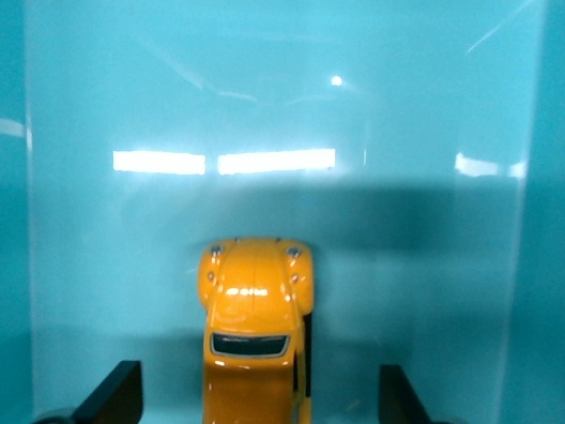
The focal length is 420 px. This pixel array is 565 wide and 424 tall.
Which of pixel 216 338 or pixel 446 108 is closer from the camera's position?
pixel 216 338

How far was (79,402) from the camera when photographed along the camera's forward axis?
197 millimetres

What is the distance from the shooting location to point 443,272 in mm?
183

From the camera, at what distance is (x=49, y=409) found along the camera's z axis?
0.650ft

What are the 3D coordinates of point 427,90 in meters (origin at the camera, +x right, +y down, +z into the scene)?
(0.062, -0.052, 0.179)

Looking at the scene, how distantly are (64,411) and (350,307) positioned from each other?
146mm

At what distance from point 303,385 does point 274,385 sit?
2.0 cm

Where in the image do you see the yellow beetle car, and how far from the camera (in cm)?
(254, 357), 15.3 cm

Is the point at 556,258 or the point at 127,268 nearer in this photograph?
the point at 556,258

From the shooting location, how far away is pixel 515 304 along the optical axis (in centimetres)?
18.0

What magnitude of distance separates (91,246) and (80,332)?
0.04 meters

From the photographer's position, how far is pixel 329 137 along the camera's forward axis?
183 millimetres

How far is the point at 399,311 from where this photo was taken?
0.18m

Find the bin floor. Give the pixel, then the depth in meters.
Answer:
(425,240), 0.183 meters

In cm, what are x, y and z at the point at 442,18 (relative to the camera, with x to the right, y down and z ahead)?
(6.7, -8.1, 17.7)

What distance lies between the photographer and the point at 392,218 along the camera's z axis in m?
0.18

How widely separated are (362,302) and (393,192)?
5.1 cm

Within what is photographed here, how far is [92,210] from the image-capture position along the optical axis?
191mm
